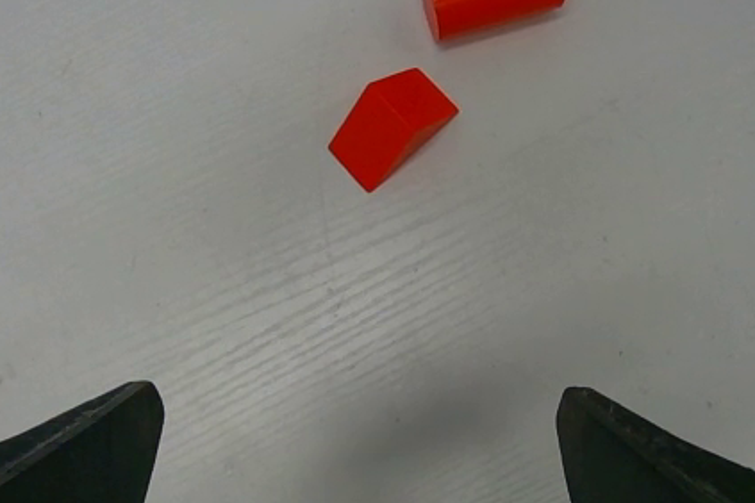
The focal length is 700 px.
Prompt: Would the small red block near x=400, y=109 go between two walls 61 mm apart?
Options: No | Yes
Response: Yes

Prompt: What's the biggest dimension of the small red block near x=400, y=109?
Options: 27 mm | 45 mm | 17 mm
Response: 45 mm

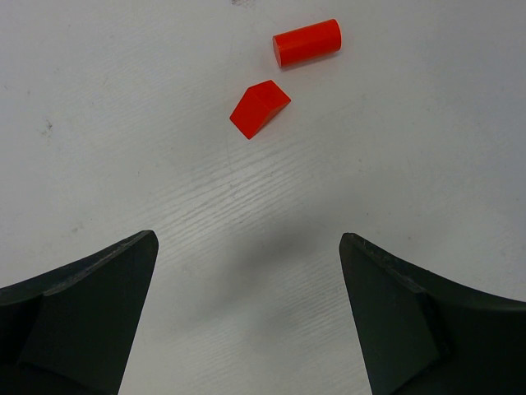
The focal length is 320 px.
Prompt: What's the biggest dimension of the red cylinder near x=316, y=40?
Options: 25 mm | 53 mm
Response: 53 mm

